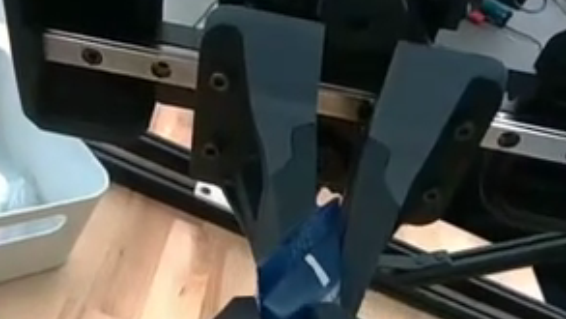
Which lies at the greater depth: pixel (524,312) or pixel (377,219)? pixel (524,312)
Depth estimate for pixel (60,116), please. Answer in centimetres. 19.1
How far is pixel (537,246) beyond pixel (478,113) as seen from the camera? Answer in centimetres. 43.3
